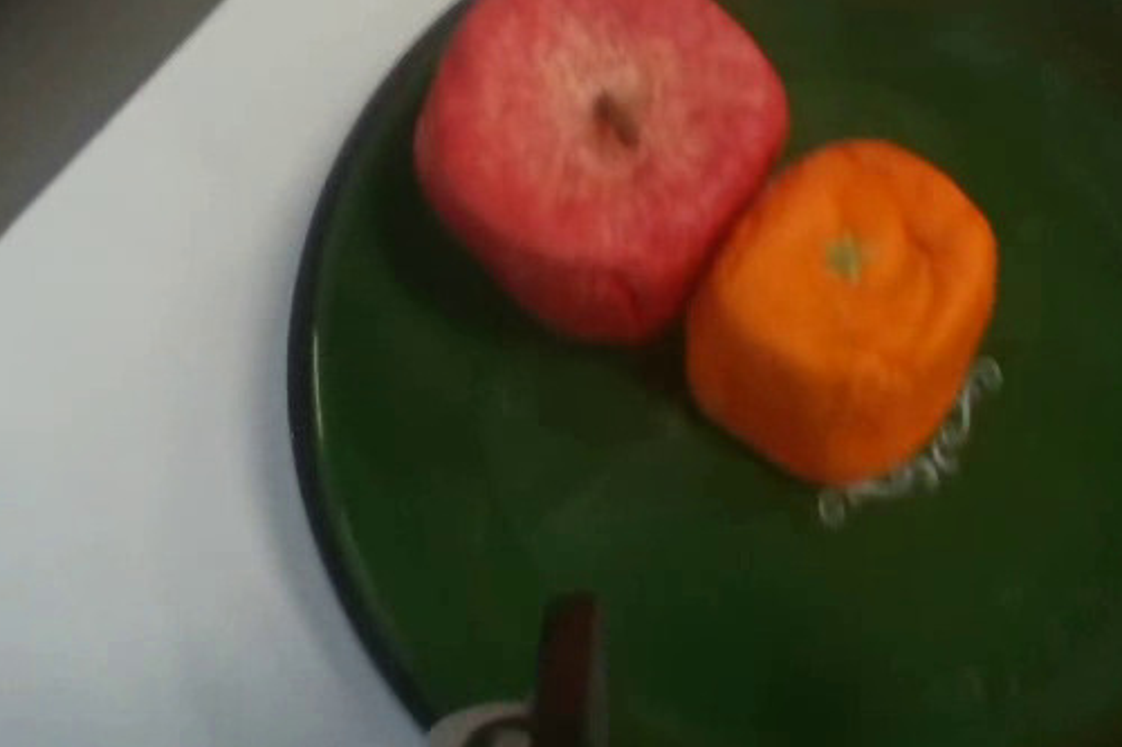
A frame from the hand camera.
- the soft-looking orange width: 5.5 centimetres.
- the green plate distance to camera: 27.8 centimetres.
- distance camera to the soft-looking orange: 25.3 centimetres.
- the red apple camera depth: 26.0 centimetres.
